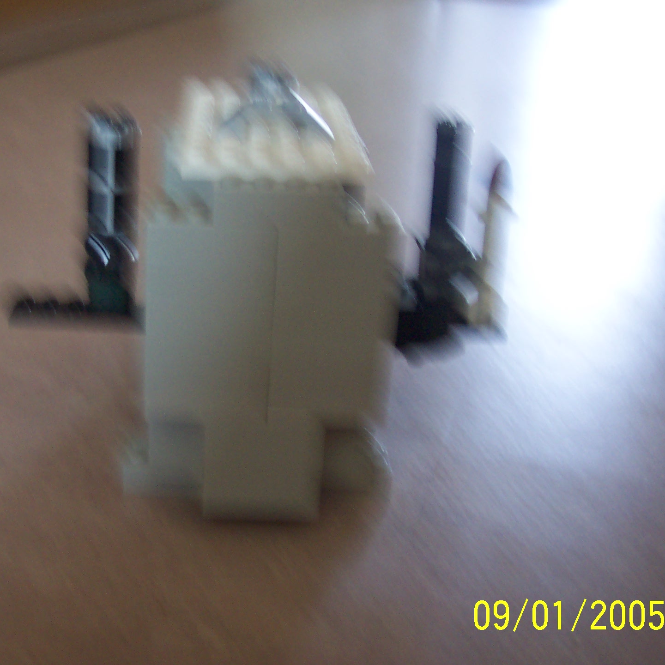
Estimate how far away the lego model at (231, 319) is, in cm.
31.2
